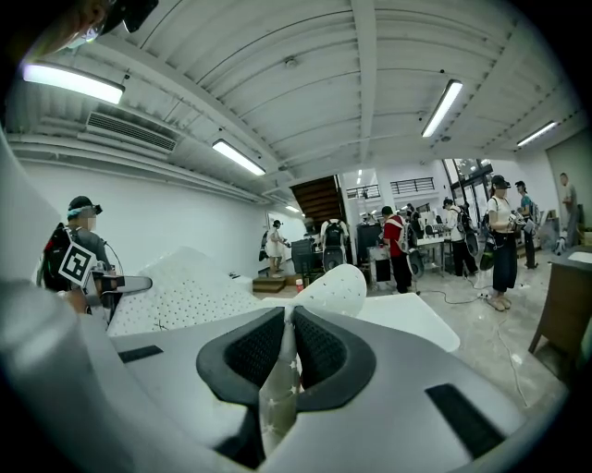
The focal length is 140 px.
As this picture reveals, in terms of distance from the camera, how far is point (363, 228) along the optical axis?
295.5 centimetres

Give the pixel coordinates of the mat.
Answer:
[277, 379]

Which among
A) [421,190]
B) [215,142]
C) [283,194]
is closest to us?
[215,142]

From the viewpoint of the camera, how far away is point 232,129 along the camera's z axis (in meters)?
1.426

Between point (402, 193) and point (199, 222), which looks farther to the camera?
point (402, 193)

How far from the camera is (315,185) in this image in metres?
3.676

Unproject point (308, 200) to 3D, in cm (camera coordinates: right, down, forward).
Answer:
(40.6, -106.9, 408.3)

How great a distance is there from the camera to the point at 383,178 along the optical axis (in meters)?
2.600

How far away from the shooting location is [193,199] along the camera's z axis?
2372 mm

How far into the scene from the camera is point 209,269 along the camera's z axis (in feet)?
1.041

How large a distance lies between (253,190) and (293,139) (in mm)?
1976

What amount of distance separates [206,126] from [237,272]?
299.7 centimetres

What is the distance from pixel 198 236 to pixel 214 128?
6.287ft

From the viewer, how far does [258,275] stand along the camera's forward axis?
3910 mm

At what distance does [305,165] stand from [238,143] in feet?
5.176

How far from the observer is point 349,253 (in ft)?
9.989

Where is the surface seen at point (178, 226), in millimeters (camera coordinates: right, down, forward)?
(-2064, -160, 2074)

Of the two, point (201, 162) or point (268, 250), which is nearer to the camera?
point (201, 162)
